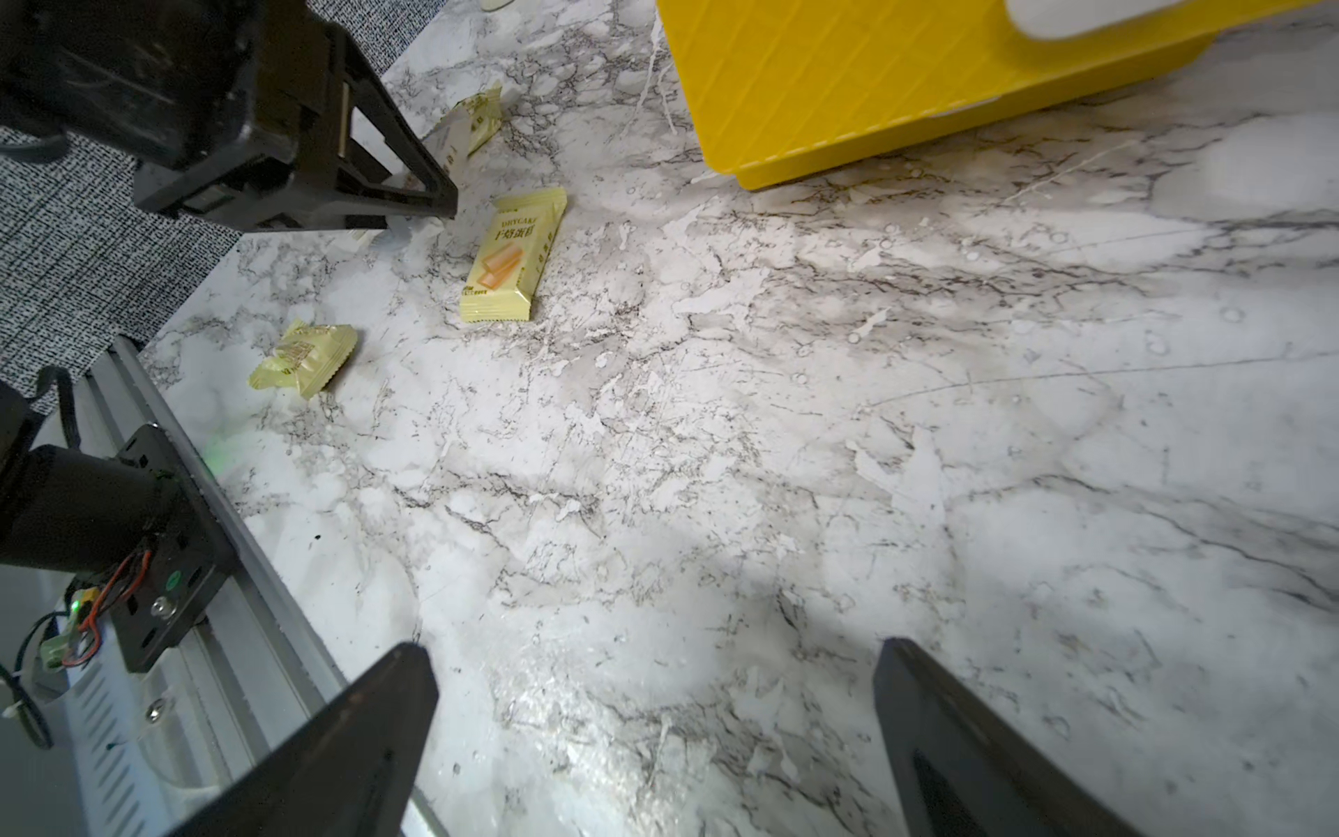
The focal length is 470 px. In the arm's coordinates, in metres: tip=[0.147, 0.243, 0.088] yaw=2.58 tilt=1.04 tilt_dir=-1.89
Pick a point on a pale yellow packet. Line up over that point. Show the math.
Pale yellow packet: at (518, 242)
Spot straight below the gripper: (739, 685)
Offset right in the picture ~ -0.116 m
Offset up in the picture ~ 0.224 m
Picture right, in the arm's axes = (cos(yaw), sin(yaw)) = (cos(2.58), sin(2.58)) = (-0.846, 0.533)
Picture up, in the arm's axes = (-sin(yaw), cos(yaw)) = (-0.533, -0.846)
Move = offset right * picture right + offset up * picture up = -0.116 * (-0.846, 0.533) + 0.224 * (-0.533, -0.846) = (-0.021, -0.251) m
Goal = tip + move = (0.147, 0.243) + (-0.021, -0.251) = (0.126, -0.008) m
Length of the move = sqrt((-0.021)**2 + (-0.251)**2) = 0.252 m
Lined up already (within 0.02 m)? 0.252 >= 0.02, so no
